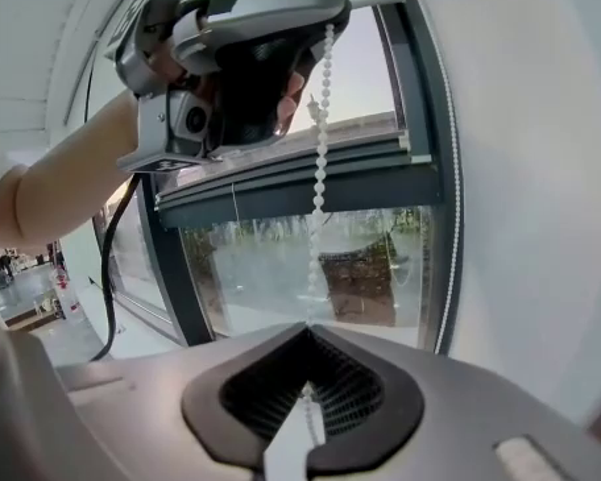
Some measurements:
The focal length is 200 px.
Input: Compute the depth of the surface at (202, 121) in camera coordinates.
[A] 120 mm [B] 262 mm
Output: [A] 120 mm
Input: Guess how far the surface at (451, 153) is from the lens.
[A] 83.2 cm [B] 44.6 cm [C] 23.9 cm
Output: [C] 23.9 cm
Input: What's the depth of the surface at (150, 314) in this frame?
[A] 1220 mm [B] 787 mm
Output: [A] 1220 mm
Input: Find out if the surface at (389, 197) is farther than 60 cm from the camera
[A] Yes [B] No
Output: [B] No
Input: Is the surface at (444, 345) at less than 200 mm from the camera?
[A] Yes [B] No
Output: [B] No
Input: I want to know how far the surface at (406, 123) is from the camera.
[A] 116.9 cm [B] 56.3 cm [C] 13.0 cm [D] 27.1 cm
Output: [D] 27.1 cm
